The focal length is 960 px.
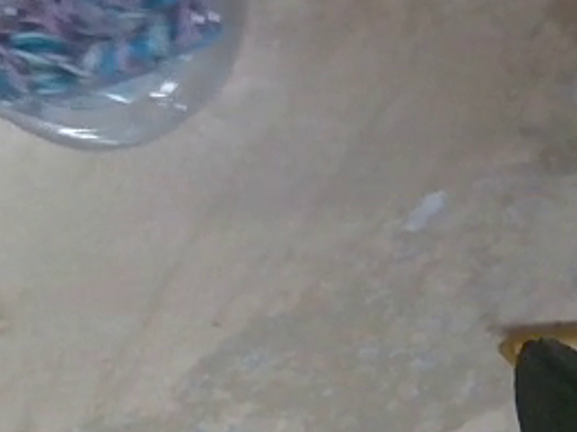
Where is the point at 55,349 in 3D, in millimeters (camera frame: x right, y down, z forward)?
(-67, 39, 270)

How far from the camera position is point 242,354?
293 millimetres

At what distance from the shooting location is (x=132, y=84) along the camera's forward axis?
19.4 centimetres

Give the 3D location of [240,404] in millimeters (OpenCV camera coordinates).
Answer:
(-16, 61, 304)

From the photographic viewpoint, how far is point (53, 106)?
190 mm

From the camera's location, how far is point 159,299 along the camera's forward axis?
0.272m

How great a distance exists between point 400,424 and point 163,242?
120mm

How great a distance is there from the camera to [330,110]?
25.9 cm

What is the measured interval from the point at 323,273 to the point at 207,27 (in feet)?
0.352

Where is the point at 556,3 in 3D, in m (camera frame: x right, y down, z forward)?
(0.072, -0.057, 0.265)

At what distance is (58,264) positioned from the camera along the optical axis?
25.6cm

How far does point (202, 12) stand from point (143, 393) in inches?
5.34

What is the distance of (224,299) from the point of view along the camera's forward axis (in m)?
0.280

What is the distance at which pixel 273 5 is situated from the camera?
23.9 cm

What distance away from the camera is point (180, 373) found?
0.289m
